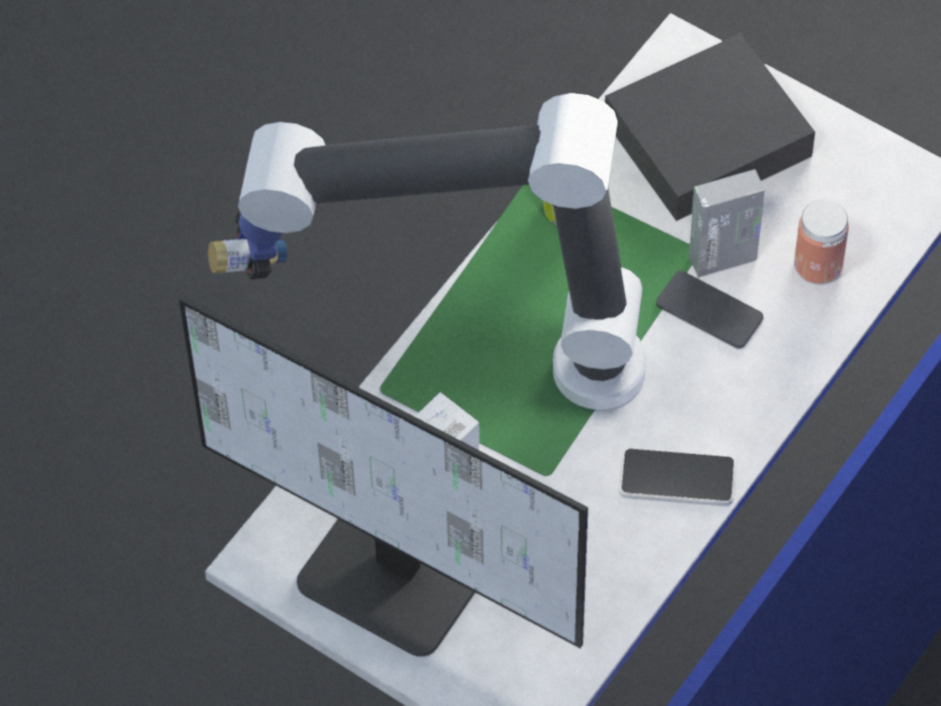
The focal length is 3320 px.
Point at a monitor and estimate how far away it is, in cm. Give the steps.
Position in the image: (388, 495)
Endpoints: (198, 423), (584, 624)
Span in the image = √((584 − 198)² + (624 − 423)²) = 435 px
True span ≈ 59.6 cm
Distance from the camera = focal length × true span / span in the image = 3320 × 59.6 / 435 = 454.9 cm
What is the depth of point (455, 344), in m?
4.69
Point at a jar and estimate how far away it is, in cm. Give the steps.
Position in the image: (821, 241)
Endpoints: (797, 237), (846, 245)
Span in the image = √((846 − 797)² + (245 − 237)²) = 50 px
True span ≈ 7.0 cm
Distance from the camera = focal length × true span / span in the image = 3320 × 7.0 / 50 = 464.8 cm
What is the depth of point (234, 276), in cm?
575.2
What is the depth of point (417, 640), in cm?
443.5
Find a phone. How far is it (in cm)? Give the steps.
Position in the image: (709, 309)
Endpoints: (665, 286), (754, 332)
Span in the image = √((754 − 665)² + (332 − 286)²) = 100 px
True span ≈ 14.5 cm
Distance from the camera = focal length × true span / span in the image = 3320 × 14.5 / 100 = 481.4 cm
